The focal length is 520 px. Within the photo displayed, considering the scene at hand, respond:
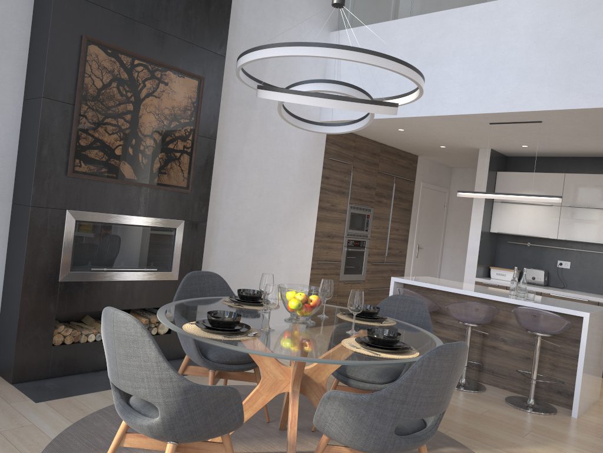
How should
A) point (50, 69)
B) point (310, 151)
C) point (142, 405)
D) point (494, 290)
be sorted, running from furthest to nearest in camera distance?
point (310, 151)
point (494, 290)
point (50, 69)
point (142, 405)

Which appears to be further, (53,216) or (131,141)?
(131,141)

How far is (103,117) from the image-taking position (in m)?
3.81

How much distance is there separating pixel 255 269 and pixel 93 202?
6.98 ft

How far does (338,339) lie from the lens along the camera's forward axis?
250cm

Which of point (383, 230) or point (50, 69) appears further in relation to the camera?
point (383, 230)

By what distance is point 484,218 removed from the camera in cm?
667

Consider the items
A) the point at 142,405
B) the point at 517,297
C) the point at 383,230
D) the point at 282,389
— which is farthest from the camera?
the point at 383,230

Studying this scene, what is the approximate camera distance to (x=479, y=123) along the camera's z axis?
5294mm

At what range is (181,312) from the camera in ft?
8.90

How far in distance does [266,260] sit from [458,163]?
13.3 feet

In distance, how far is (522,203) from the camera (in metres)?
6.61

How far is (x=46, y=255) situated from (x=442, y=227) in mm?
6621

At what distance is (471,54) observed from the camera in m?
4.97

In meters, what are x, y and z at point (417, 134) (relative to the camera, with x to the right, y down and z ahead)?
(1.40, -1.10, 6.27)

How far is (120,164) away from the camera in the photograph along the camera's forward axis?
394cm

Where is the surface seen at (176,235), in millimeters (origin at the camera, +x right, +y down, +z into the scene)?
(-1049, 77, 4399)

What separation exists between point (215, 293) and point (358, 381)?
116cm

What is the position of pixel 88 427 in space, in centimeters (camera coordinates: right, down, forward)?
(-122, 114, 298)

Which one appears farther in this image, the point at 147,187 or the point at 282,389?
the point at 147,187

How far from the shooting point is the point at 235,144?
5211mm

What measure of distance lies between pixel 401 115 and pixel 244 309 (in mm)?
3235

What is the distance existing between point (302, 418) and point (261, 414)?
0.91ft
